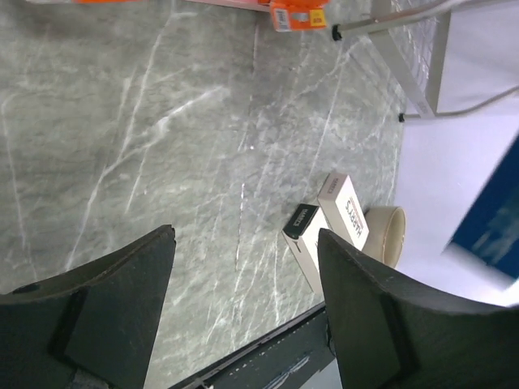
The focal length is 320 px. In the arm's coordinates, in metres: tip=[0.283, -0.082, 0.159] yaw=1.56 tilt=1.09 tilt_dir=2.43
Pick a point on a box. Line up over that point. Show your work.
Box: pixel (337, 198)
Spot straight below the gripper: (101, 201)
Error right in the image ≈ 0.343 m
Error up in the image ≈ -0.031 m
Image right, in the arm's axes = (cos(yaw), sin(yaw)) = (cos(1.56), sin(1.56)) = (0.011, 1.000)
Image up, in the arm's axes = (-sin(yaw), cos(yaw)) = (-1.000, 0.011)
Move = error right · image right + error up · image up = 0.343 · (0.011, 1.000) + (-0.031) · (-1.000, 0.011) = (0.035, 0.343) m
Target = tip + move = (0.283, -0.082) + (0.035, 0.343) = (0.318, 0.261) m
Distance to move = √(0.035² + 0.343²) = 0.345 m
Already lined up (within 0.02 m)? 0.345 ≥ 0.02, so no
